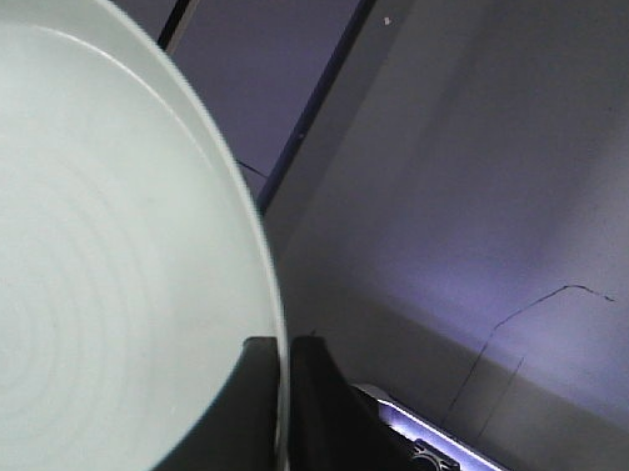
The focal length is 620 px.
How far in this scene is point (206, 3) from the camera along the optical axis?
872 mm

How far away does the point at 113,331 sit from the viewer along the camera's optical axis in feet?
0.51

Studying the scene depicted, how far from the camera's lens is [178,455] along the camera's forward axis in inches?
3.00

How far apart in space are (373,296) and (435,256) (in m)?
0.14

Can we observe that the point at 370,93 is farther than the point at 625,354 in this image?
Yes

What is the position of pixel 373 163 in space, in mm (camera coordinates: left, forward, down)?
(-119, 1267, -149)

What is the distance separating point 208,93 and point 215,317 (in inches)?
34.06

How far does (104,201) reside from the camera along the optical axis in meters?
0.16

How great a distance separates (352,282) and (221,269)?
41.69 inches

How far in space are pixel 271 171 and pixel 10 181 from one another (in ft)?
3.62

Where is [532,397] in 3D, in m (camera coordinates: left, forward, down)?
(-0.358, 1.051, 0.268)

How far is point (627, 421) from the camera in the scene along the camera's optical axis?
1051 millimetres

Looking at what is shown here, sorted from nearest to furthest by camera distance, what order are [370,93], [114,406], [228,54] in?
1. [114,406]
2. [228,54]
3. [370,93]

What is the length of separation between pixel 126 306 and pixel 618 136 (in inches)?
41.44

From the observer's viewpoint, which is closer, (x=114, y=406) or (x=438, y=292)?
(x=114, y=406)

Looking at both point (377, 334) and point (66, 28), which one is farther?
point (377, 334)

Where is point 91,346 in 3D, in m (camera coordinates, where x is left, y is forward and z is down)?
(0.056, 0.156, 0.028)

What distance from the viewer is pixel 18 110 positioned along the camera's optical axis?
16.3 centimetres

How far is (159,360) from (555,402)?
39.80 inches

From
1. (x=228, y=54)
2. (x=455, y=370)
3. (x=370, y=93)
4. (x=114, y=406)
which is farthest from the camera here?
(x=370, y=93)

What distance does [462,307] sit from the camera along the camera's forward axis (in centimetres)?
109.8

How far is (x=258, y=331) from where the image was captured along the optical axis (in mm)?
143

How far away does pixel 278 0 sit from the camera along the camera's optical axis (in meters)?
0.98
